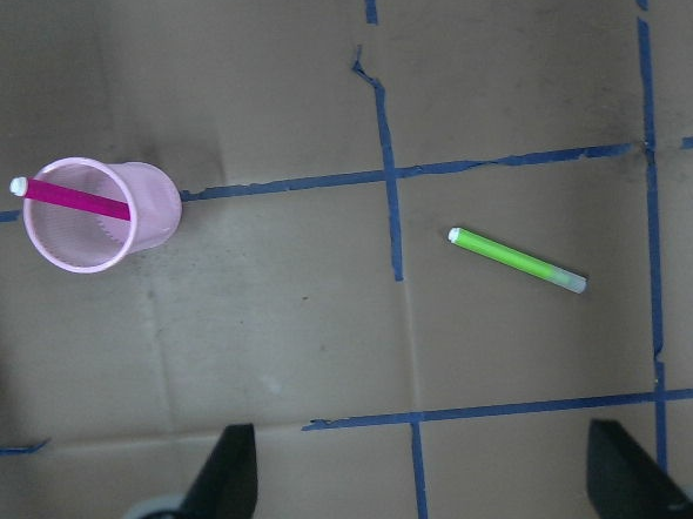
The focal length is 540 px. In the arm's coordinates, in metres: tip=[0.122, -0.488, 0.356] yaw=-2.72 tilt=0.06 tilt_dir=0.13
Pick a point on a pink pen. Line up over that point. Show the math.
Pink pen: pixel (25, 187)
Where the gripper would land: (412, 269)
Offset right in the image ≈ -0.287 m
Offset up in the image ≈ 0.081 m
Image right, in the arm's axes = (cos(yaw), sin(yaw)) = (cos(-2.72), sin(-2.72)) = (-0.912, -0.409)
Image up, in the arm's axes = (-sin(yaw), cos(yaw)) = (0.409, -0.912)
Move = offset right × image right + offset up × image up = -0.287 × (-0.912, -0.409) + 0.081 × (0.409, -0.912) = (0.295, 0.044) m
Target = tip + move = (0.122, -0.488) + (0.295, 0.044) = (0.417, -0.444) m
Length of the move = √(0.295² + 0.044²) = 0.298 m
Lined up already (within 0.02 m)? 0.298 ≥ 0.02, so no
